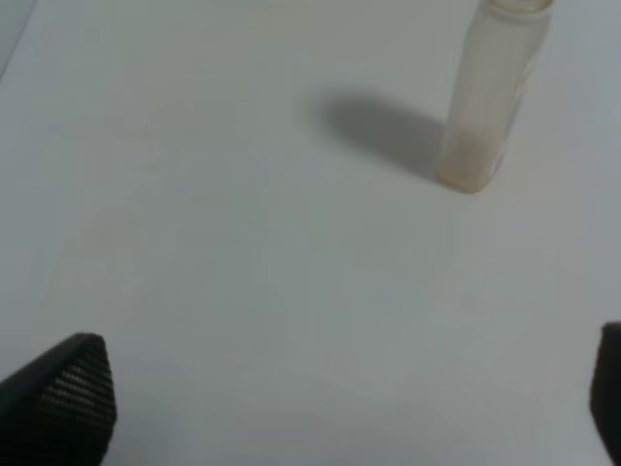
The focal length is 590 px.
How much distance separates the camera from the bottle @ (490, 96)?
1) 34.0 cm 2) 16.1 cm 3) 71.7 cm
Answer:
1) 34.0 cm
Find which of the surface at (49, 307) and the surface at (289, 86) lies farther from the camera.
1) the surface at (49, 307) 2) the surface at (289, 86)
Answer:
2) the surface at (289, 86)
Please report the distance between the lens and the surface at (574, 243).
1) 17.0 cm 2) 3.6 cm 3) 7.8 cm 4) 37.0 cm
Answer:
4) 37.0 cm
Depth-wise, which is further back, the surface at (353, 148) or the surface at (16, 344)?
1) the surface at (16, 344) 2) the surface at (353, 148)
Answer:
2) the surface at (353, 148)
